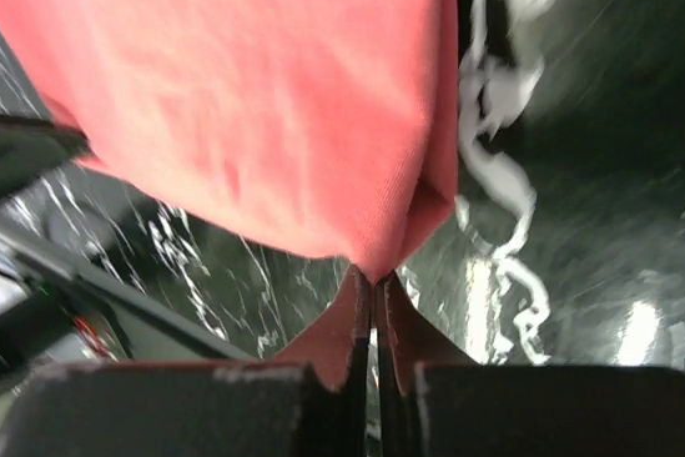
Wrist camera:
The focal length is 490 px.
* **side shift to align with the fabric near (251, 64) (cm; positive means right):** -4
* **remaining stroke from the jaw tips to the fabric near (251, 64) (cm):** 7
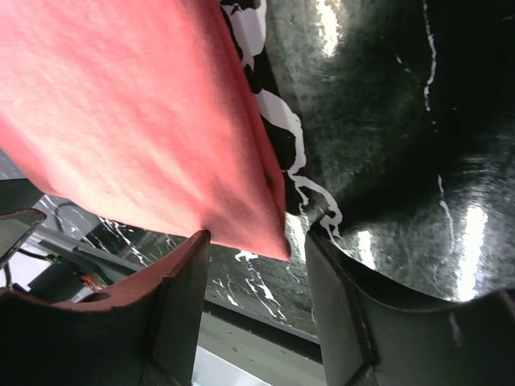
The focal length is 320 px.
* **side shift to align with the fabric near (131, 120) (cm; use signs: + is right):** -5
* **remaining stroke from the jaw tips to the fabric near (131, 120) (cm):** 2
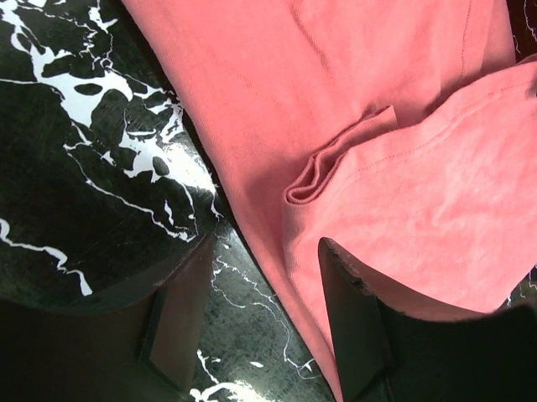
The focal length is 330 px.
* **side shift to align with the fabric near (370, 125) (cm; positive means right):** 6
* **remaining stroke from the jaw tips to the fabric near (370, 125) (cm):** 7
